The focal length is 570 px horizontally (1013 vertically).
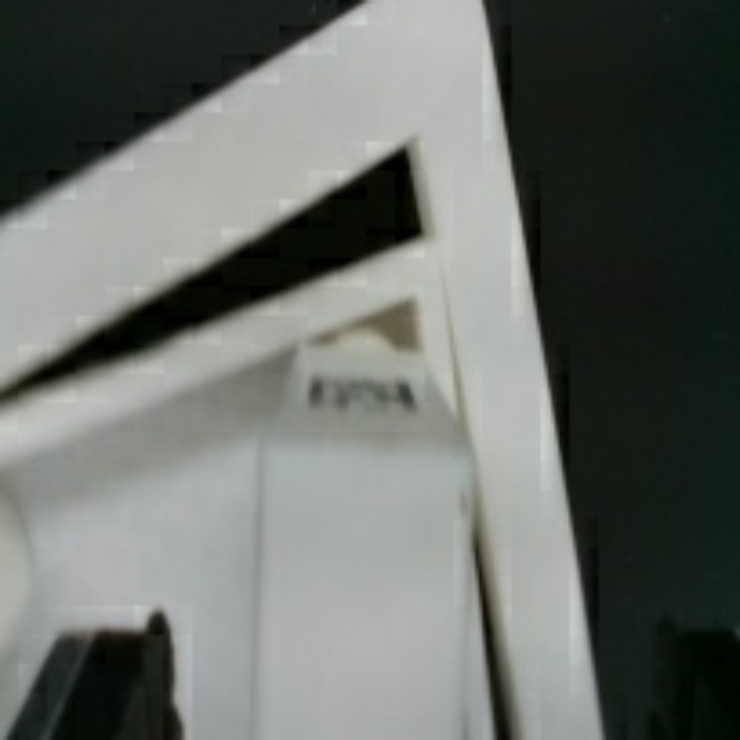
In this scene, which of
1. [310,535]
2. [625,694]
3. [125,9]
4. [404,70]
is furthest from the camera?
[625,694]

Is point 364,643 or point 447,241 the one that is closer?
point 364,643

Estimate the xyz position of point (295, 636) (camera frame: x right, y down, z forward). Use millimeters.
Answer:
(-12, 24, 93)

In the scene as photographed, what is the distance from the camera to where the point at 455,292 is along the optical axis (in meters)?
0.143

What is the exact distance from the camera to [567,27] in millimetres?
166

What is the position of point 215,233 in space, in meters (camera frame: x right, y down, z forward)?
(-0.037, -0.019, 0.139)

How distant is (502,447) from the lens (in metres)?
0.146

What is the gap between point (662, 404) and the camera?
177mm

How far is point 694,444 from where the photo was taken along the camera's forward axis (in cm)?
17.8

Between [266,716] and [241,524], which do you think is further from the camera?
[241,524]

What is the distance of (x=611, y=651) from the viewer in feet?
0.600

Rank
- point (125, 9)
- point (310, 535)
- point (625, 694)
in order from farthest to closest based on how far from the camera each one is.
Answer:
point (625, 694) → point (125, 9) → point (310, 535)

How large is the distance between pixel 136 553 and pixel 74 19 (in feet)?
0.285

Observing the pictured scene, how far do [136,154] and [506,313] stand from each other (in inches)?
3.64

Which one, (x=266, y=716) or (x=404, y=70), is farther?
(x=404, y=70)

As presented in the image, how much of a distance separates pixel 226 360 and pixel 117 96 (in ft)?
0.179

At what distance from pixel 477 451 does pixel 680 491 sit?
0.078 m

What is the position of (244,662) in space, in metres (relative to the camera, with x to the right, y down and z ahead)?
(-0.038, 0.050, 0.175)

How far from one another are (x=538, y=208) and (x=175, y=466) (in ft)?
0.379

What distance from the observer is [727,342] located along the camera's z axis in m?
0.176

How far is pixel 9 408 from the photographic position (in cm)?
15.0

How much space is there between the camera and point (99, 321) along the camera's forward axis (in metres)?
0.140

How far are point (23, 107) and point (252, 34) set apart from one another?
0.065 meters
